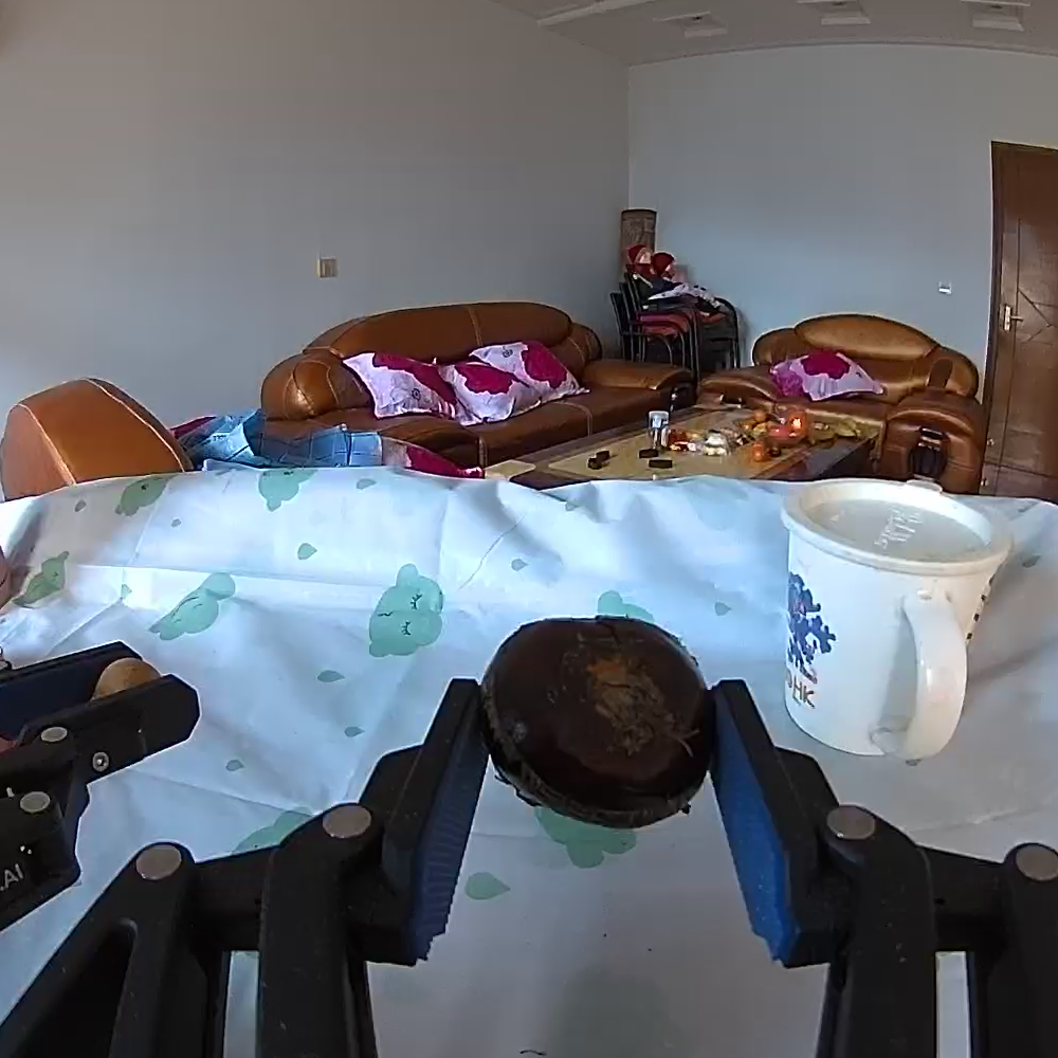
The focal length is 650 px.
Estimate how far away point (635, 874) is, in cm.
19.4
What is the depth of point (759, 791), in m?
0.084
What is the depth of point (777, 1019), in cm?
13.8
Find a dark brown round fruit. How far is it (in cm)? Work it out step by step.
Location: (599, 715)
Opposite edges: (488, 726), (712, 720)
Size in the image = √((712 − 488)² + (726 − 720)²) = 224 px
True size ≈ 3.8 cm
Distance from the camera = focal length × true size / size in the image = 650 × 3.8 / 224 = 11.0 cm
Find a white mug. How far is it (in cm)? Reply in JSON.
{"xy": [893, 567], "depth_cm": 20.9}
